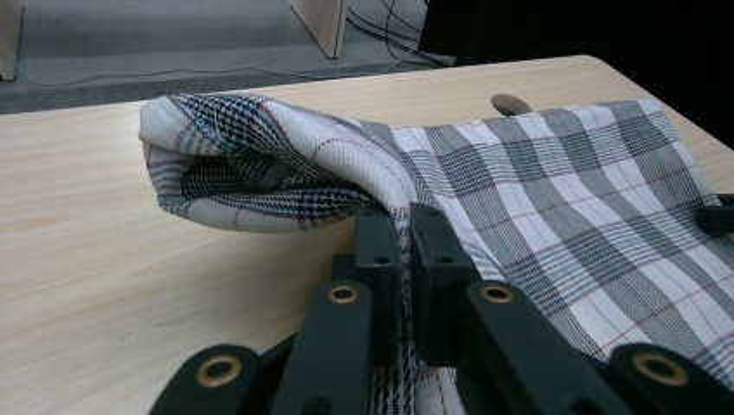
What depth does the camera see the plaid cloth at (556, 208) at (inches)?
12.2 inches
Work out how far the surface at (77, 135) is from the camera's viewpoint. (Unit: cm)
27.8 centimeters
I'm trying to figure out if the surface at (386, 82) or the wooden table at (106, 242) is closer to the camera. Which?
The wooden table at (106, 242)
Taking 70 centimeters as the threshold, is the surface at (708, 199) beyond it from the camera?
No
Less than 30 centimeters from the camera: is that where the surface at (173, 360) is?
Yes
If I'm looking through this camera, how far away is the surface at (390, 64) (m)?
1.803 meters
